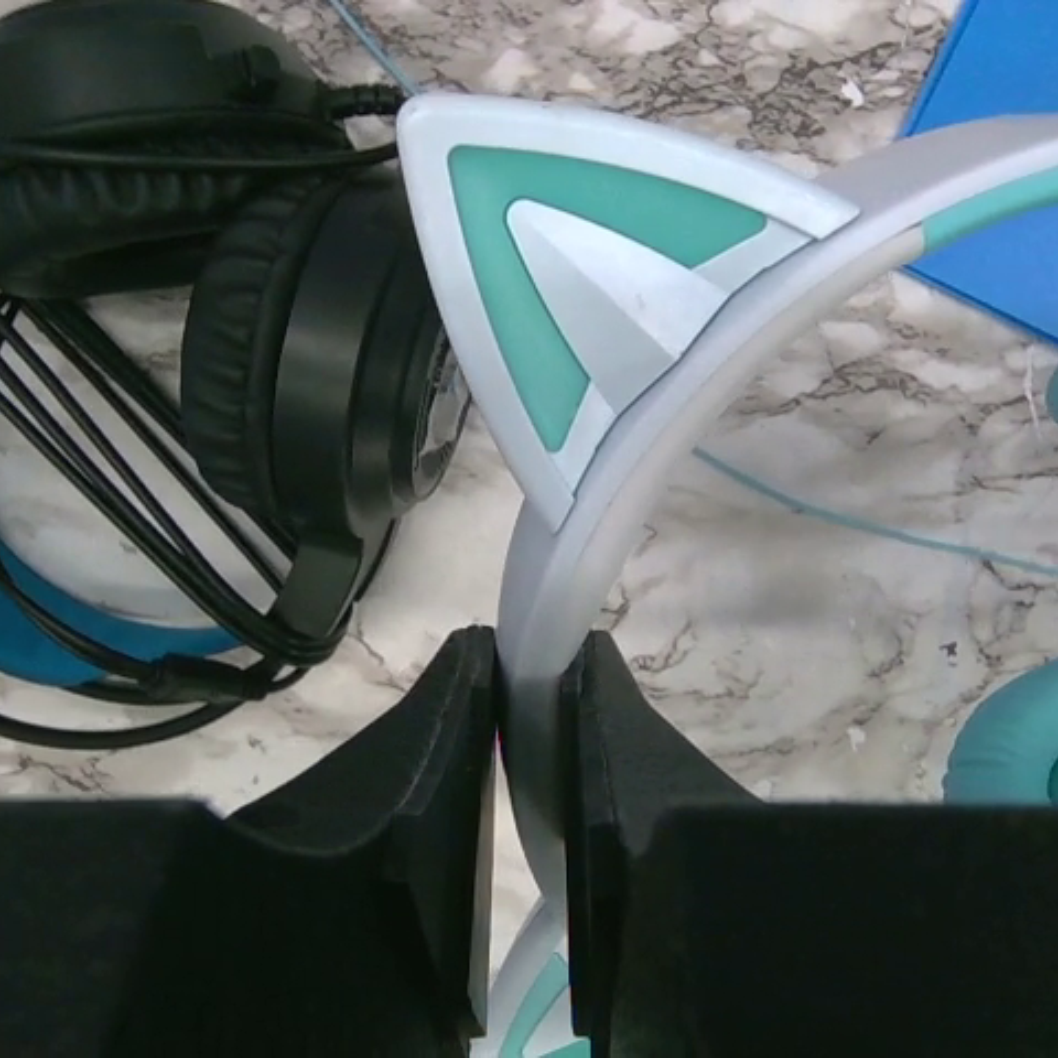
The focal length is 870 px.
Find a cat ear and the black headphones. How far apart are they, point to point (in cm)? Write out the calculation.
Cat ear: pixel (585, 236), depth ≈ 10.5 cm
Black headphones: pixel (111, 144), depth ≈ 18.9 cm
Gap in the image plane ≈ 11.6 cm
Depth gap = 18.9 - 10.5 = 8.4 cm
Straight-line distance = √(gap in the image plane² + depth gap²) = √(11.6² + 8.4²) = 14.3 cm
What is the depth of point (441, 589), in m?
0.306
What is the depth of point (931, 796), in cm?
32.6
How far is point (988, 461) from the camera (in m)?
0.304
